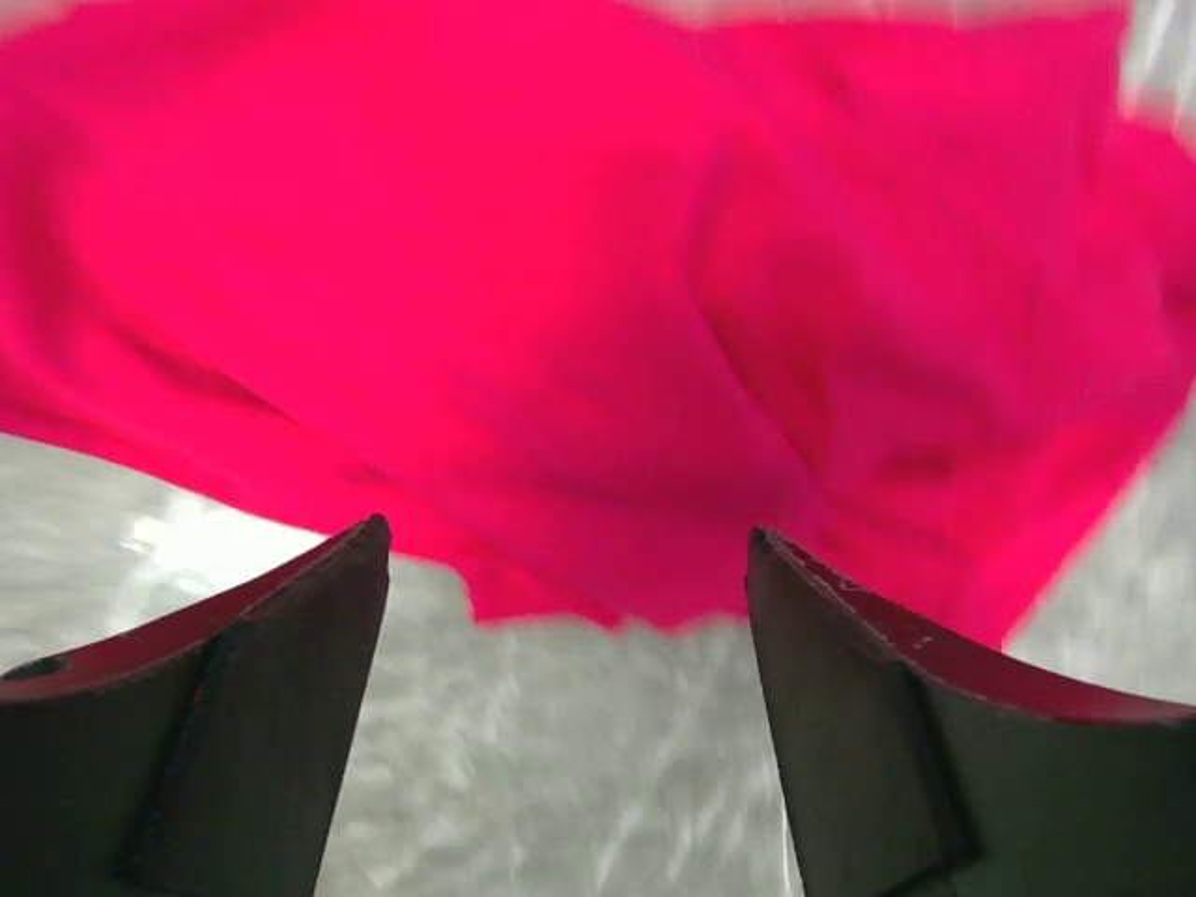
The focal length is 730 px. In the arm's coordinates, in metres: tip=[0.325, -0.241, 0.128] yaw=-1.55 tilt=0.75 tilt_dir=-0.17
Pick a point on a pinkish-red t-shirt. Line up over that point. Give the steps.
Pinkish-red t-shirt: at (561, 279)
Spot straight below the gripper: (528, 460)
Gap right in the image ≈ 0.012 m
Gap up in the image ≈ 0.060 m
Image right, in the arm's axes = (cos(yaw), sin(yaw)) = (cos(-1.55), sin(-1.55)) = (0.021, -1.000)
Image up, in the arm's axes = (-sin(yaw), cos(yaw)) = (1.000, 0.021)
Move = gap right × image right + gap up × image up = 0.012 × (0.021, -1.000) + 0.060 × (1.000, 0.021) = (0.060, -0.011) m
New position = tip + move = (0.325, -0.241) + (0.060, -0.011) = (0.385, -0.252) m
Distance to move = √(0.060² + (-0.011)²) = 0.061 m
Already lined up (within 0.02 m)? 0.061 ≥ 0.02, so no
